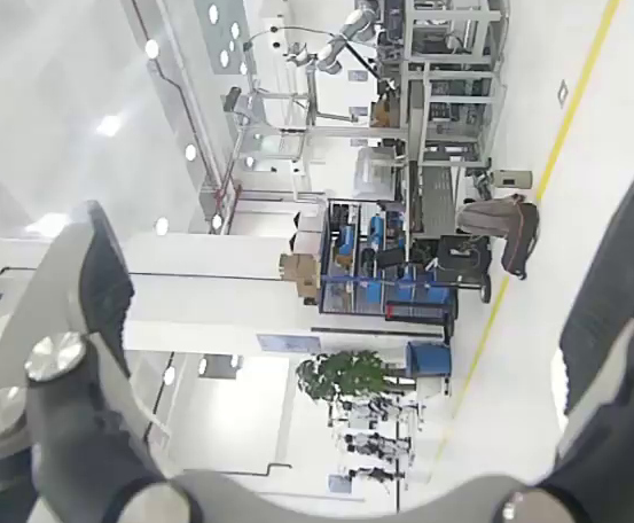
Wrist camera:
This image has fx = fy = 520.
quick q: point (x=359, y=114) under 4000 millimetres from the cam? no
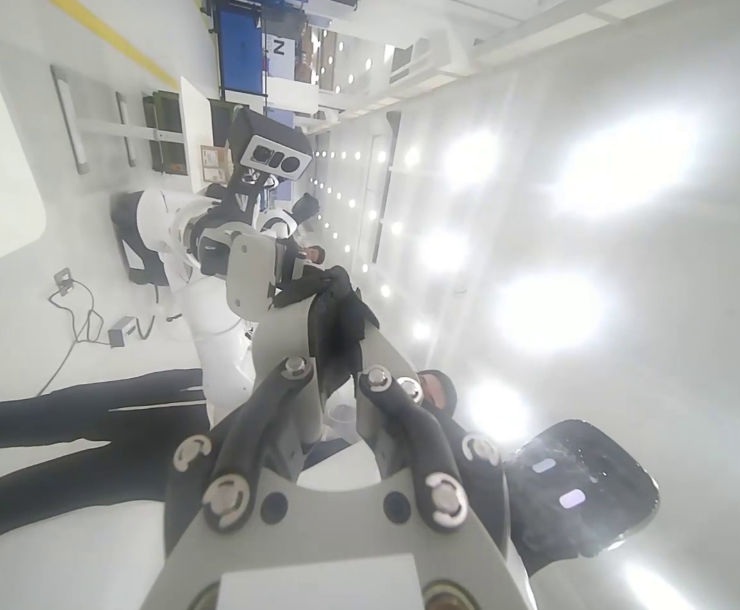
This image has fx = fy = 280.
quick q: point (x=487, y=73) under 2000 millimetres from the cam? no
